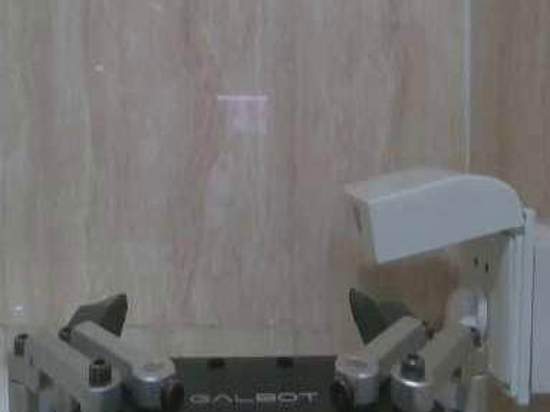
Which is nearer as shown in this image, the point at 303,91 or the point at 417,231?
the point at 417,231

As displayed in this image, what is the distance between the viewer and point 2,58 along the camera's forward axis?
1.422 ft

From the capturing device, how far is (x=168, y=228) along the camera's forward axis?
45.3 centimetres

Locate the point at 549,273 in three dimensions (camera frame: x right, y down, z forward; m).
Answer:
(0.181, 0.033, 0.331)

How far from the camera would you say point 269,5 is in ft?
1.54

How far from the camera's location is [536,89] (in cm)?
35.0

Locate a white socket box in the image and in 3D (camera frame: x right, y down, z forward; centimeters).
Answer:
(468, 273), at (15.2, 3.9, 38.8)

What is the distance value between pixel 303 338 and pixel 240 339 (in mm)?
62

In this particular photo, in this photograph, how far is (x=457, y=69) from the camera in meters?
0.46

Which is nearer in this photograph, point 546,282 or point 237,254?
point 546,282

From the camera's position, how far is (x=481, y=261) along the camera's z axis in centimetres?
36.7

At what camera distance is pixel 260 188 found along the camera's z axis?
1.525 ft

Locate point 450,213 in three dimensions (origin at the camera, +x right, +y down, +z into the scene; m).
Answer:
(0.112, 0.003, 0.314)

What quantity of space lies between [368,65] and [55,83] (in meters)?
0.32

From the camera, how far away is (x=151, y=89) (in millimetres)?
453

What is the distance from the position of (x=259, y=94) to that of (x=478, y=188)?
0.23m
